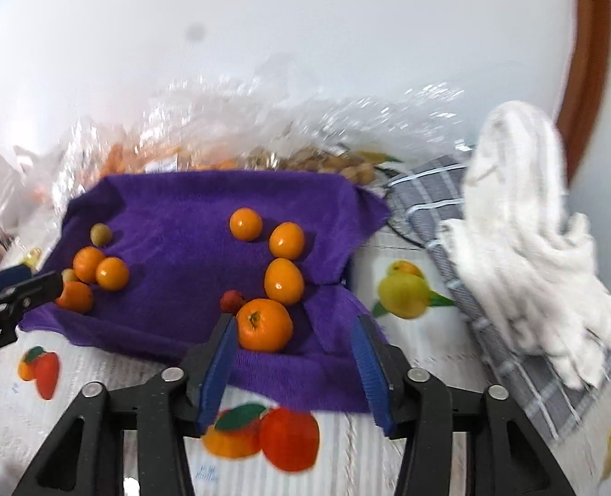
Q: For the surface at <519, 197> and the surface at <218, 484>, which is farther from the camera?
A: the surface at <519, 197>
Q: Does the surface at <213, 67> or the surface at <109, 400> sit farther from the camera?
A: the surface at <213, 67>
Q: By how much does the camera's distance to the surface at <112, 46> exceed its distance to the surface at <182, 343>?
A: 10.2 centimeters
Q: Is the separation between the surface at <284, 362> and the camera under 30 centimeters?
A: yes
